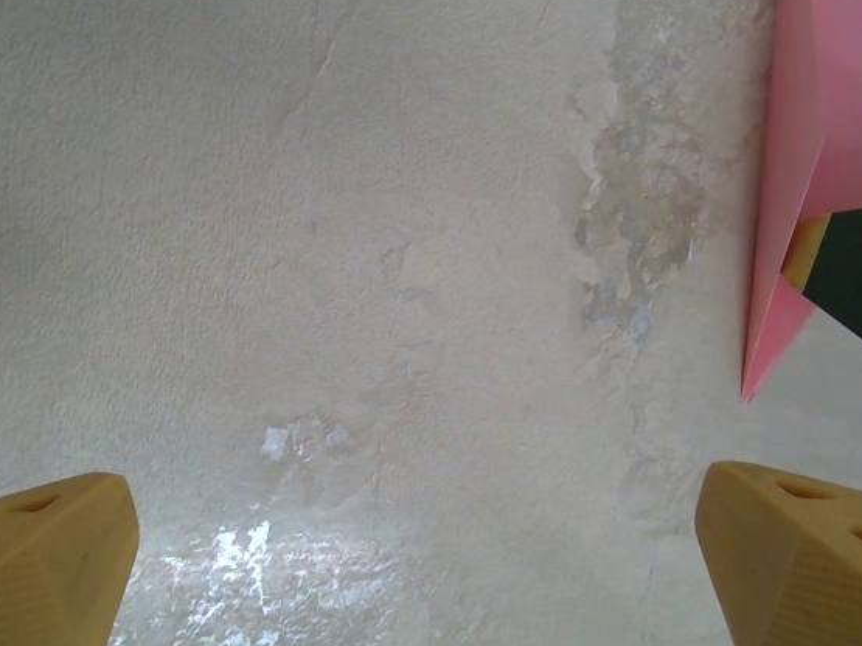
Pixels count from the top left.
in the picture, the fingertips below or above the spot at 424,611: Above
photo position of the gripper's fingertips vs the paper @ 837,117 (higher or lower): Lower
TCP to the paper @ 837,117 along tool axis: 0.234m
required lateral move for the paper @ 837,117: Right
